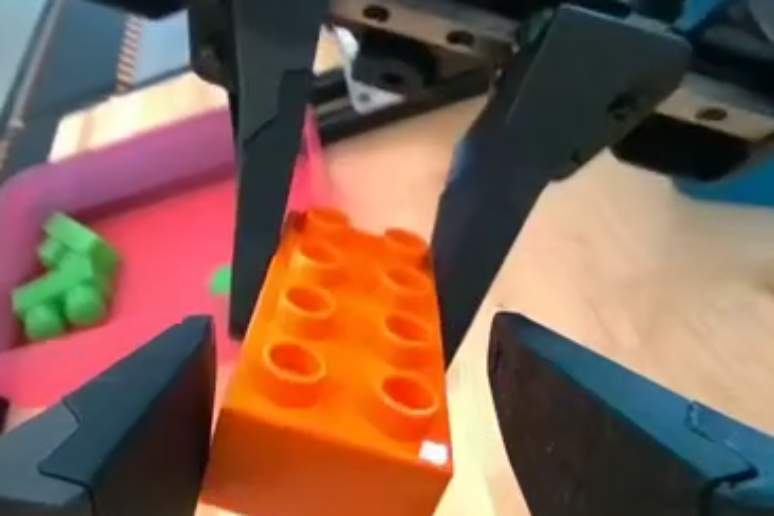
> Relative to the gripper, how far over to the left or right is the green brick located at (41, 316)? (in inches)
7.3in left
> Where does the orange studded brick located at (333, 453) sit relative to the end effector, in its frame, along all three axes? (in inches)
0.2in left, 0.0in down, 0.9in back
> What's the approach distance from the fingertips to the green brick located at (41, 316)? (in inches)
Around 13.2in
